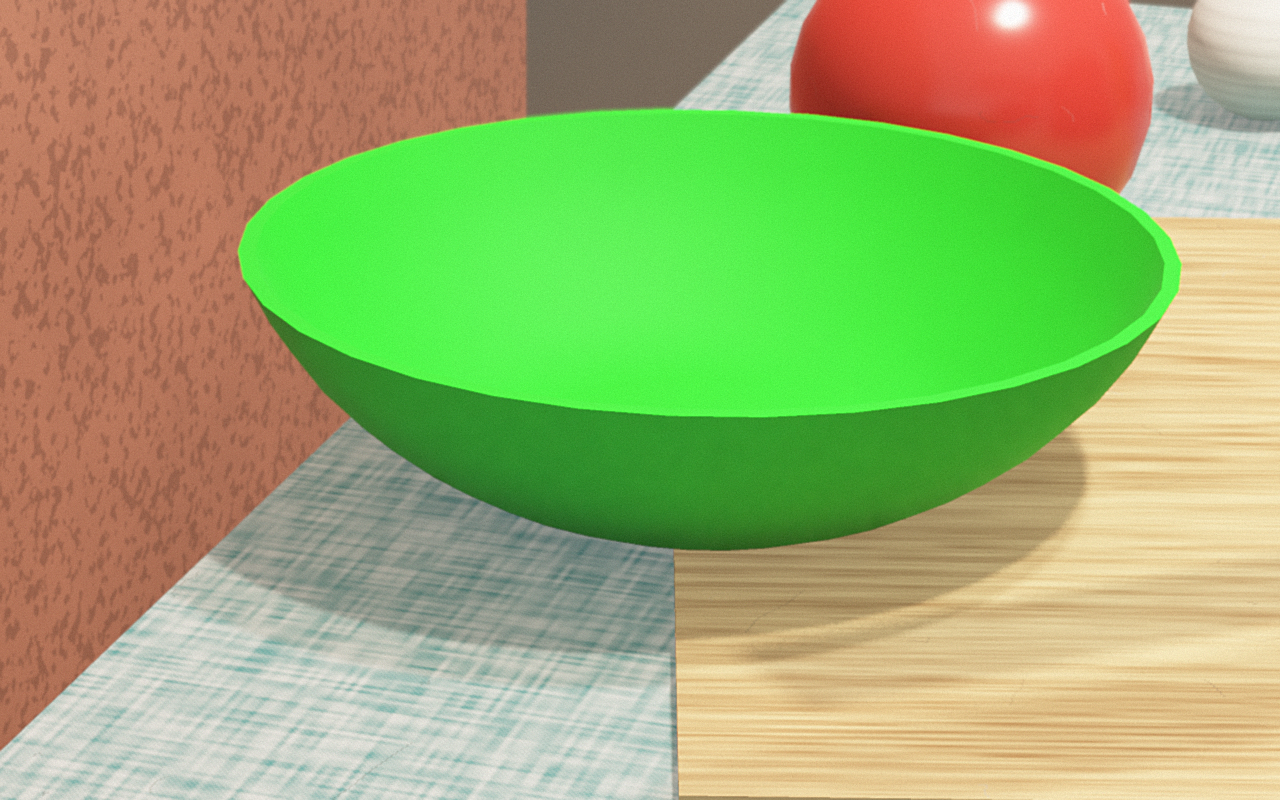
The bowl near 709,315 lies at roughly 67.9 cm from the camera.
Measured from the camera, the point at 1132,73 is 71.3 cm away.
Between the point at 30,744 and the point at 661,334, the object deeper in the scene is the point at 661,334.
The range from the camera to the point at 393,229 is 66.2 cm.
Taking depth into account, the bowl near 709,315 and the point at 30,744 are 19.5 cm apart.
